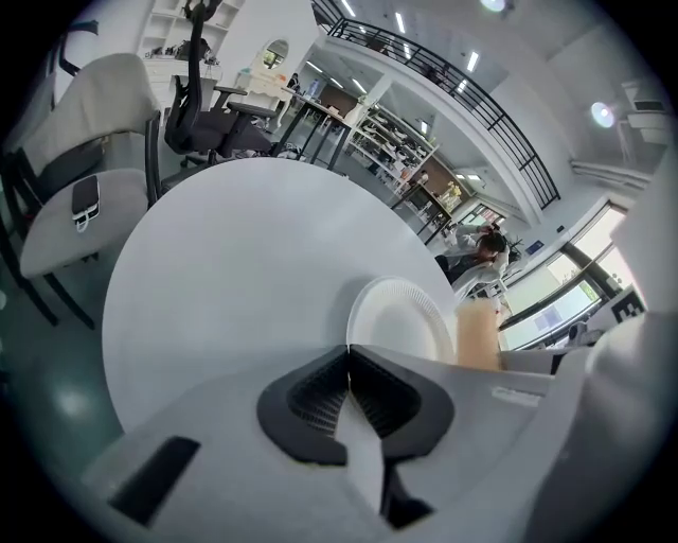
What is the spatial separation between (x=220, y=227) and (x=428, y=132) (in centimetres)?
545.7

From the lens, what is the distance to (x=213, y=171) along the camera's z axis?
0.418 ft

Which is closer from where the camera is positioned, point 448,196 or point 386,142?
point 448,196

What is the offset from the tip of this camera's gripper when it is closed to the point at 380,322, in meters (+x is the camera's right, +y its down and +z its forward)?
(0.028, 0.000, 0.037)

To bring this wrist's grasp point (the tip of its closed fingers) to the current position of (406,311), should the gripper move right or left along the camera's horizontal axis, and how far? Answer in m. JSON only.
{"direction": "right", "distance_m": 0.064}

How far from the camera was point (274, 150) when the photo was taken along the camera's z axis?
4.356 feet

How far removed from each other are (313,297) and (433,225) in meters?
4.17

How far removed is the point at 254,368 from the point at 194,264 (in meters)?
0.08

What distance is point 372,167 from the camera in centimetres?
362.5

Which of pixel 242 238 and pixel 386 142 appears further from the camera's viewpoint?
pixel 386 142

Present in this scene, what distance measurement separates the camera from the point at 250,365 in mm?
82

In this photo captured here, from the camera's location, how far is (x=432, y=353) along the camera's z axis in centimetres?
16.8

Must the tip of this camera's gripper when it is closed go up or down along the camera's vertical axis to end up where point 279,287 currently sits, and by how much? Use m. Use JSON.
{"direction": "up", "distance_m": 0.037}

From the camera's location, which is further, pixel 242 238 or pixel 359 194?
pixel 359 194

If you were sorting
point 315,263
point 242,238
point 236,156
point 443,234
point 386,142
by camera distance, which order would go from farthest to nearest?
1. point 443,234
2. point 386,142
3. point 236,156
4. point 315,263
5. point 242,238

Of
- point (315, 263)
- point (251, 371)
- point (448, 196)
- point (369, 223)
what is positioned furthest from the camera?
point (448, 196)

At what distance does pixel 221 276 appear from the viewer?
0.10 m

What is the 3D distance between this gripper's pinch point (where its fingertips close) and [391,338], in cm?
5.8

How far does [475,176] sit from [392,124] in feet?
9.60

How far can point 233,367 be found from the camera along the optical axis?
0.248 feet

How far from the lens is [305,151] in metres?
2.11

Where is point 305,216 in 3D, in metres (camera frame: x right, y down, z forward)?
(-0.043, -0.058, 0.178)

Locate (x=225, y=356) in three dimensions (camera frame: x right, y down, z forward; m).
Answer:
(-0.071, 0.054, 0.076)

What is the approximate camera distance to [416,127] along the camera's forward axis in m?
3.38

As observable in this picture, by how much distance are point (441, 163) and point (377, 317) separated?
567.7 centimetres

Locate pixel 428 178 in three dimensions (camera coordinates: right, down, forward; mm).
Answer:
(2561, -2657, 4125)

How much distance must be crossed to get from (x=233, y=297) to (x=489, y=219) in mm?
5806
